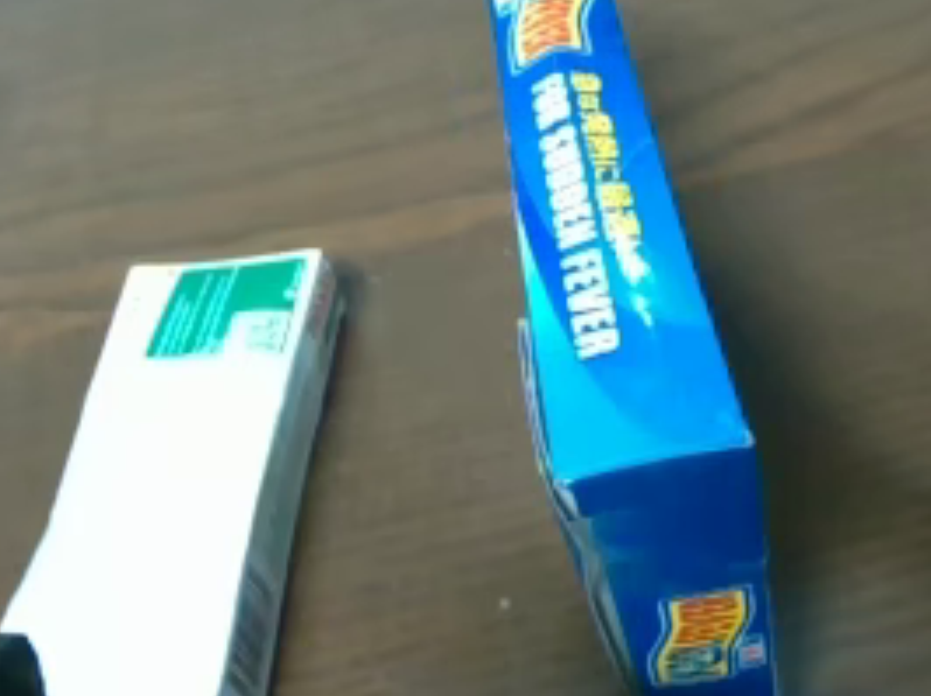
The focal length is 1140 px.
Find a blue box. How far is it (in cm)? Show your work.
Position in the image: (642, 435)
Edge pixels: (522, 332), (696, 280)
Size in pixels = sqrt((696 - 522)**2 + (332 - 280)**2) = 182 px
Real size ~ 2.5 cm
Distance from the camera = focal length * real size / size in pixels = 1140 * 2.5 / 182 = 15.7 cm
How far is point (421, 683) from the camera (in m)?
0.23
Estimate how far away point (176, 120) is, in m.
0.37
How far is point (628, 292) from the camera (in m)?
0.16
